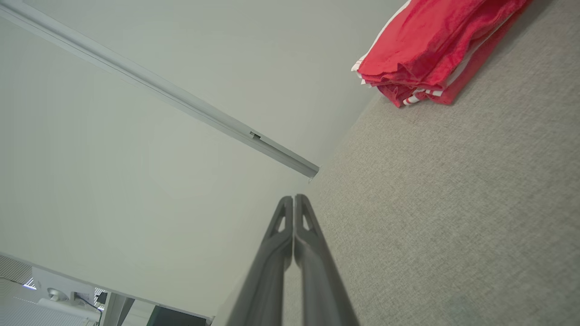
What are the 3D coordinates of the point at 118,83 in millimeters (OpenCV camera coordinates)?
(-500, -286, 637)

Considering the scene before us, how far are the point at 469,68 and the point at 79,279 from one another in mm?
1459

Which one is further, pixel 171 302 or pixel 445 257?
pixel 171 302

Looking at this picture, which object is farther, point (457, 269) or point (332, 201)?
point (332, 201)

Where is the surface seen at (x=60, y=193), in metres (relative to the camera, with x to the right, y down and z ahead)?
(-0.841, 0.045, 0.788)

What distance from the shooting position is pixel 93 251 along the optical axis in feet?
3.007

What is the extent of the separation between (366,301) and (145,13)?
0.778 metres

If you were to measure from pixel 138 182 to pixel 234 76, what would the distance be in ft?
1.670

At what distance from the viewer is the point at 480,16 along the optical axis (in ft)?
0.577

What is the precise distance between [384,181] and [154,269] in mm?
1090

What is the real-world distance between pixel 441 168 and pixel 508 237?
0.076 meters

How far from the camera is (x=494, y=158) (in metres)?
0.154

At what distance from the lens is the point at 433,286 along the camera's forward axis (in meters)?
0.150

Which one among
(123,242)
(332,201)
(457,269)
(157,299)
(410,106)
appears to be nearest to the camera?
(457,269)

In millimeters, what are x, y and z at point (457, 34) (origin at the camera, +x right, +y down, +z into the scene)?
(144, -127, 185)

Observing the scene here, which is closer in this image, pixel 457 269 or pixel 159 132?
pixel 457 269

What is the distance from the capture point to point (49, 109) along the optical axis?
2.155 ft

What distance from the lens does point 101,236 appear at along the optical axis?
2.897 ft

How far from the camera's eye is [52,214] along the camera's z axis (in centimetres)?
82.6

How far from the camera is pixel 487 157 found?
0.518 feet

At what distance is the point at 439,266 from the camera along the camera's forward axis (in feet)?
0.502

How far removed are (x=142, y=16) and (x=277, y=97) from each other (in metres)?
0.400

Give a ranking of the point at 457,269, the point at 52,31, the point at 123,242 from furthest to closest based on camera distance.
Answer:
the point at 123,242
the point at 52,31
the point at 457,269
